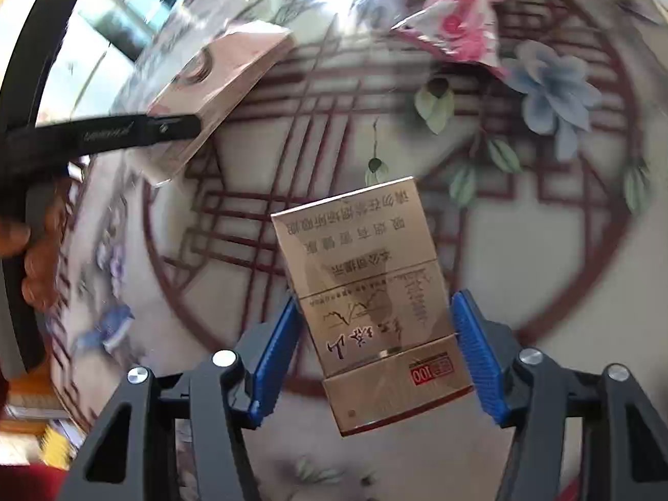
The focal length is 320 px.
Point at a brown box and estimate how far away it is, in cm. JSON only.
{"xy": [359, 254], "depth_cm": 11.1}
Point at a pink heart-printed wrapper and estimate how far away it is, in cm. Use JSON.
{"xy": [455, 25], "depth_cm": 16.8}
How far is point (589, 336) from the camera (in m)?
0.12
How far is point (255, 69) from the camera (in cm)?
21.1
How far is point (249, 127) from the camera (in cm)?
22.4
